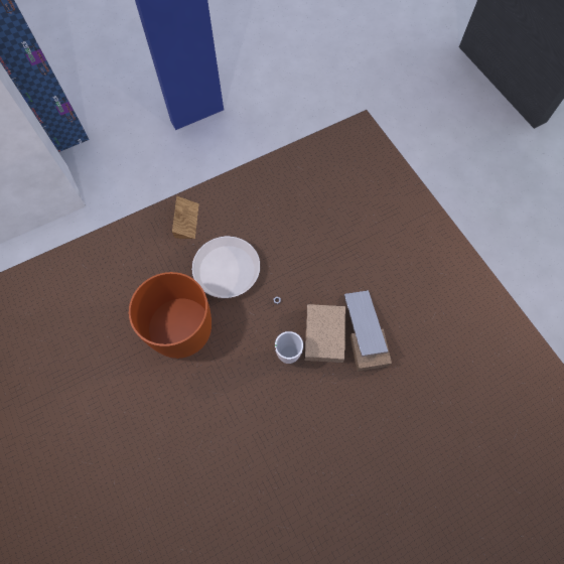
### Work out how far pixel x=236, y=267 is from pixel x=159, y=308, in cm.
approx. 17 cm

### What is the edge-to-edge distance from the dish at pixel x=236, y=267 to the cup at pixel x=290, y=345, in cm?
approx. 12 cm

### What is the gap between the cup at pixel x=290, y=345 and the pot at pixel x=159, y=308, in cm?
approx. 12 cm

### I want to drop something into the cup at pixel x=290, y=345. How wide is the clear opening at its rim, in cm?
approx. 4 cm

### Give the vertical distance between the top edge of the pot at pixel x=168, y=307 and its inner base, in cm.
approx. 11 cm

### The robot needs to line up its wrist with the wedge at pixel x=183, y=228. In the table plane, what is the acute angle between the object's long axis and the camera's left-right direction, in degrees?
approx. 88°

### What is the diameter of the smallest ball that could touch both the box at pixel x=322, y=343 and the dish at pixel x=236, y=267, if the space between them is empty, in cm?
approx. 11 cm

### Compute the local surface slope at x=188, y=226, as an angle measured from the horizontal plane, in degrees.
approx. 35°

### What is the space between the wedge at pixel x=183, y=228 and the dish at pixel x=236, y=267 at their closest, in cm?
approx. 4 cm

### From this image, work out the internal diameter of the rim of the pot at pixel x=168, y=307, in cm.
approx. 13 cm

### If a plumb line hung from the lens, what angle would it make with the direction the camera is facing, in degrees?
approx. 23°

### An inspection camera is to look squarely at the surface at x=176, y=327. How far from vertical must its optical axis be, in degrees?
approx. 0°

